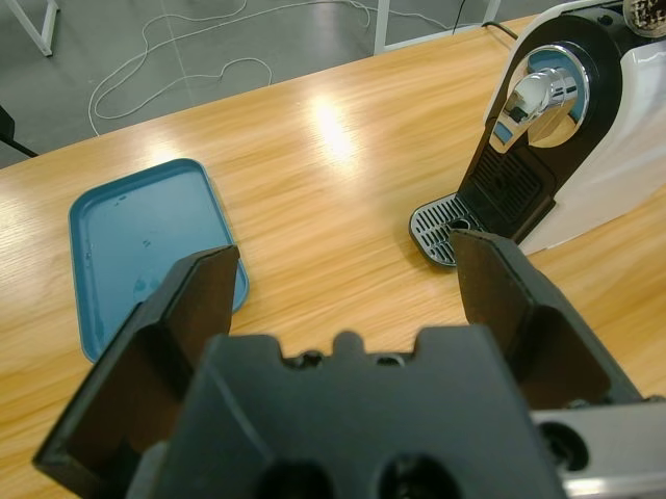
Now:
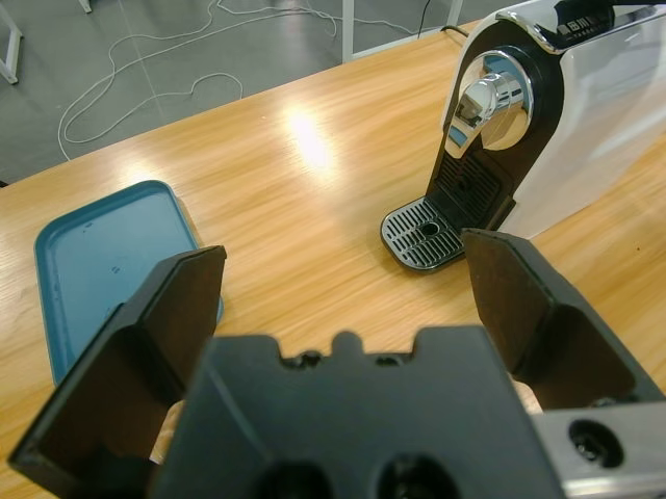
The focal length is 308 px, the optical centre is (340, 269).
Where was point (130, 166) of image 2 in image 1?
[162, 144]
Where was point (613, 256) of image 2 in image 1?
[646, 268]
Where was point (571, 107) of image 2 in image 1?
[629, 108]
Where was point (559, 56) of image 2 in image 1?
[620, 55]
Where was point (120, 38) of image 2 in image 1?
[154, 18]
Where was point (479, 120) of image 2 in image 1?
[525, 116]
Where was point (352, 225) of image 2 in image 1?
[380, 216]
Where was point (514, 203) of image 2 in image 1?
[554, 204]
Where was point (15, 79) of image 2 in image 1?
[49, 52]
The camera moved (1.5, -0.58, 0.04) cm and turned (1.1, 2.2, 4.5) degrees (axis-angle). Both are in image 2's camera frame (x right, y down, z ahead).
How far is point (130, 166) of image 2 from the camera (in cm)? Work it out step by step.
Match in image 1: (162, 144)
Lens distortion: small
With the camera's turn undone = (162, 144) rotated by (-1.1, -2.2, -4.5) degrees = (138, 163)
Shift in x = 138 - 130 = 8 px, too small to triangulate
Depth by eye ~ 42.9 cm
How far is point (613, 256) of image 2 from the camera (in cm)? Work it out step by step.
Match in image 1: (646, 268)
Lens distortion: small
With the camera's turn undone = (646, 268) rotated by (-1.1, -2.2, -4.5) degrees = (622, 251)
Shift in x = 622 - 613 = 9 px, too small to triangulate
Depth by eye ~ 34.7 cm
